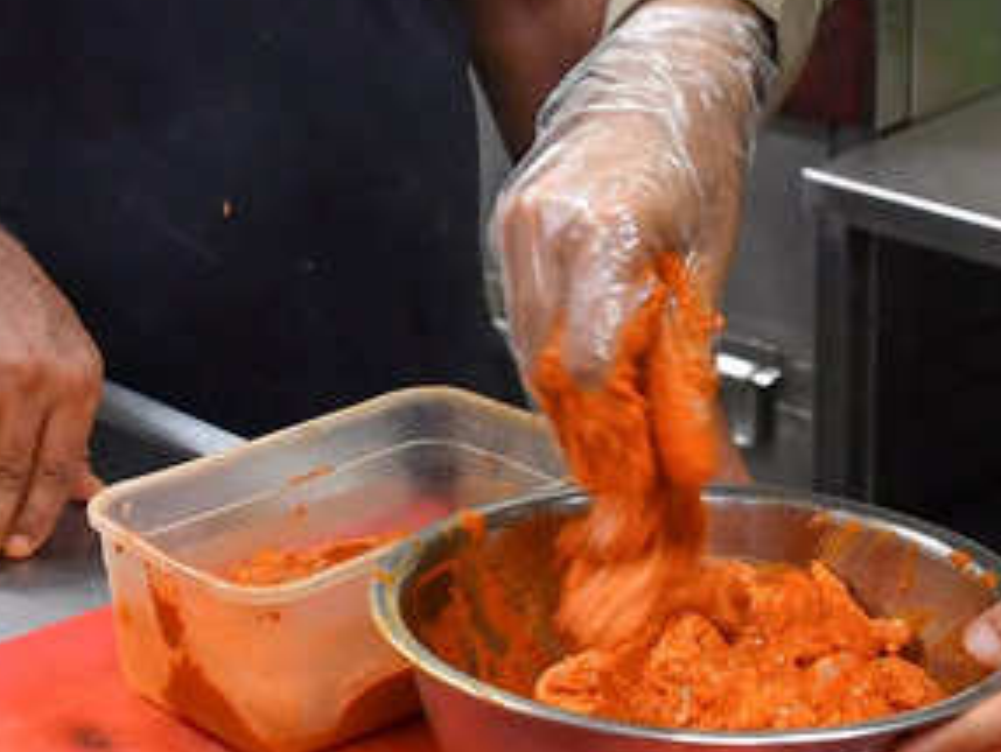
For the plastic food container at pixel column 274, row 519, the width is thirteen centimetres.
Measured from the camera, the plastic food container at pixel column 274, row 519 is one hundred eighty-four centimetres away.
